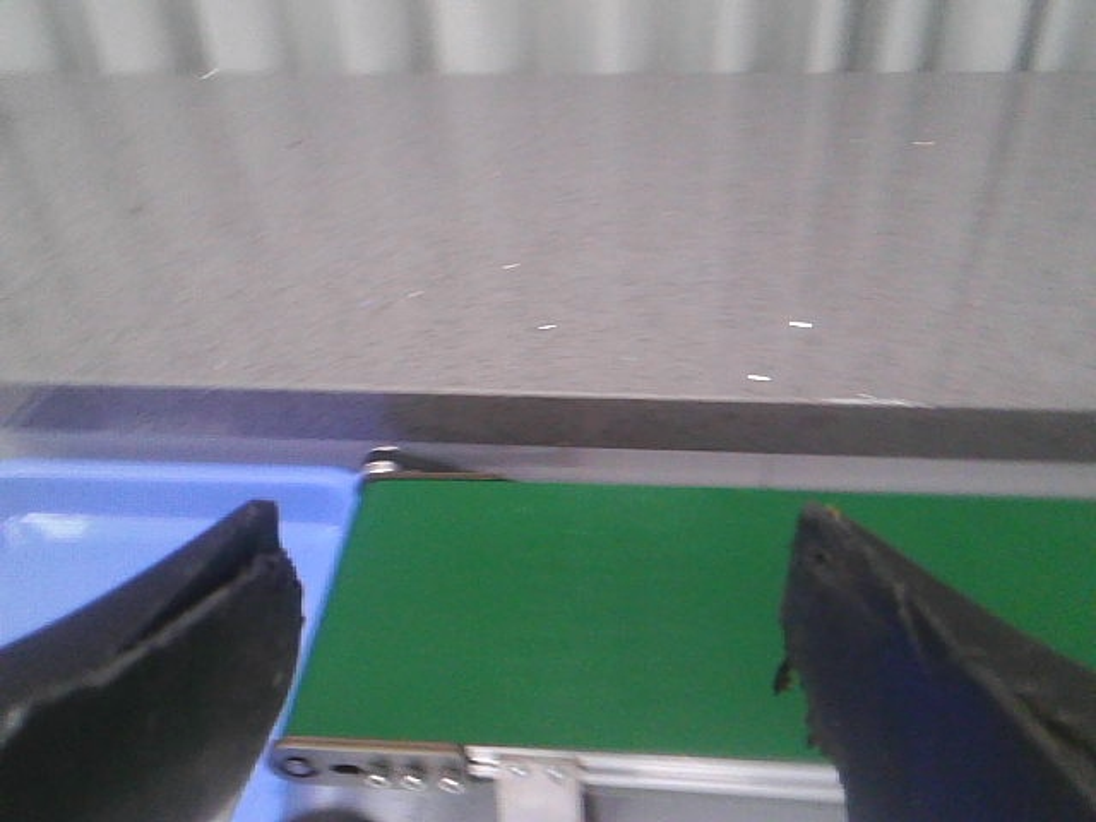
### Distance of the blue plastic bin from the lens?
51.9cm.

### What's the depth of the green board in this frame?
37.9cm.

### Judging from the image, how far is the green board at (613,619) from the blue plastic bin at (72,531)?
35.0cm.

